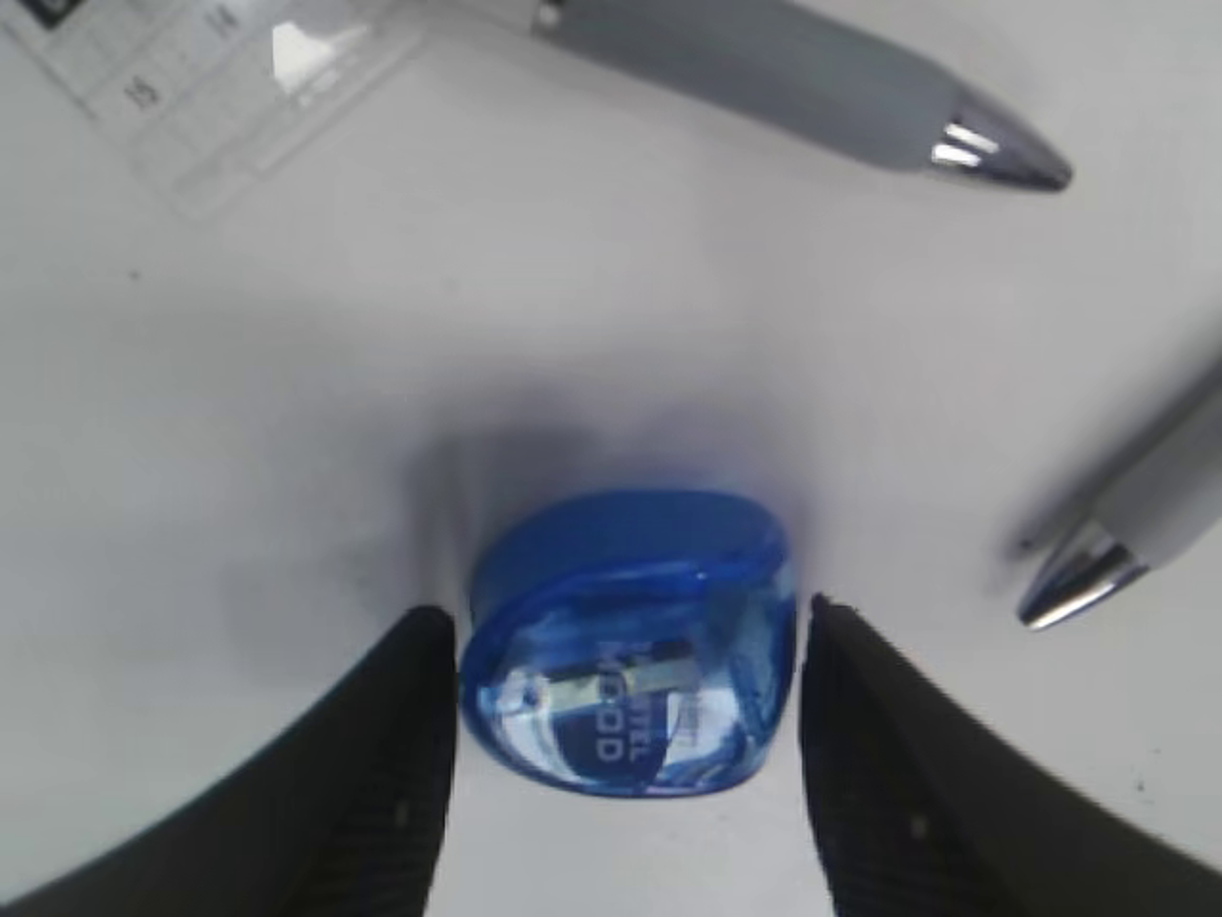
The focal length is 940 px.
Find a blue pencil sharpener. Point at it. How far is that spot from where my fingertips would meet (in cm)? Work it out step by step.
Where the fingertips would meet: at (630, 673), depth ≈ 12.0 cm
Blue pencil sharpener: at (631, 654), depth ≈ 10.5 cm
Ahead = object depth - fingertip depth = 10.5 - 12.0 = -1.5 cm
Right of the fingertips ≈ 0.0 cm
Down from the fingertips ≈ -0.6 cm
Total distance = √(ahead² + right² + down²) = √((-1.5)² + 0.0² + (-0.6)²) = 1.6 cm
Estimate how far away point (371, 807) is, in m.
0.09
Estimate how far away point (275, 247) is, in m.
0.10
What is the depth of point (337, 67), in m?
0.09
